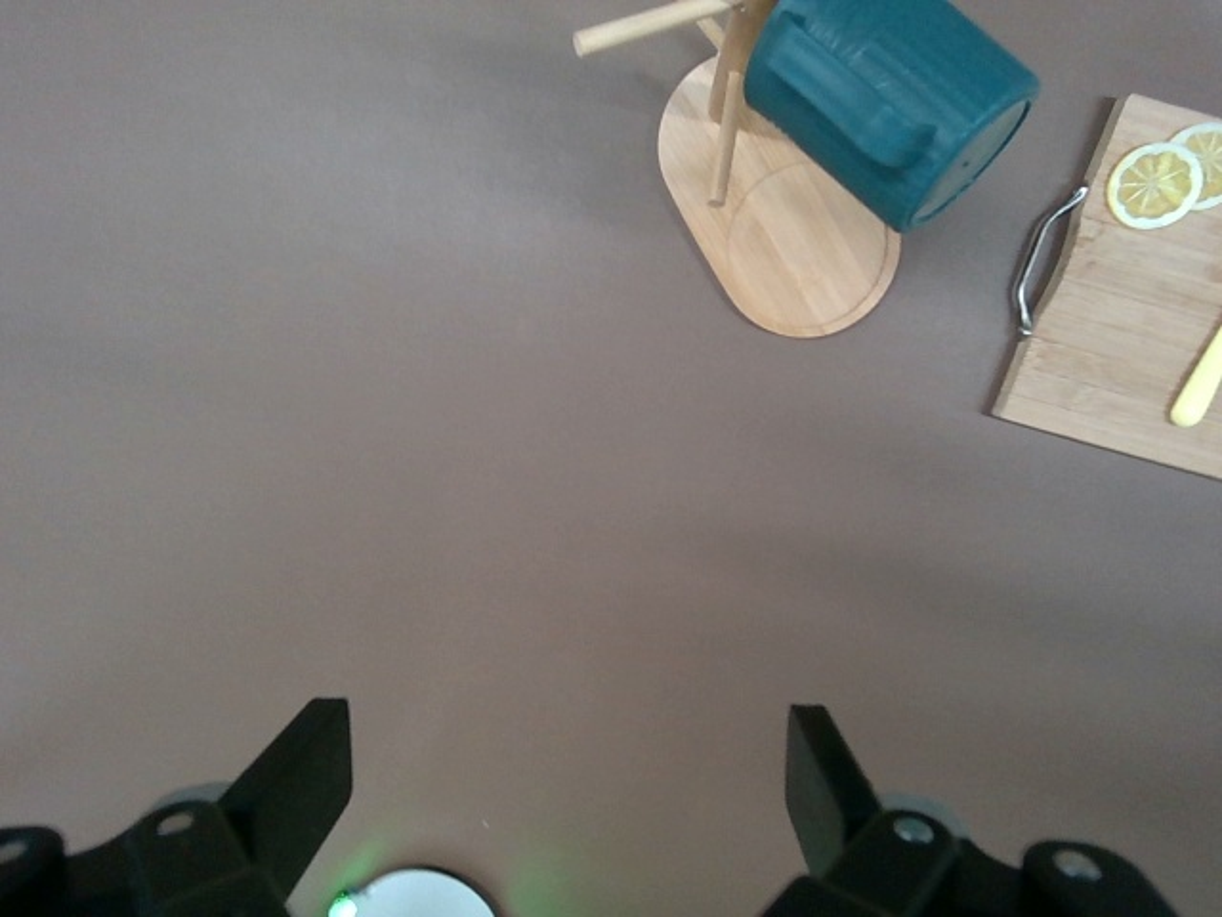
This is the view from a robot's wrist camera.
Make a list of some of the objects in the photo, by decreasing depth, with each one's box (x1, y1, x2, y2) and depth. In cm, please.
wooden cutting board: [993, 96, 1222, 478]; 55.0 cm
lemon slice: [1106, 143, 1205, 229]; 52.4 cm
blue mug: [745, 0, 1039, 231]; 27.8 cm

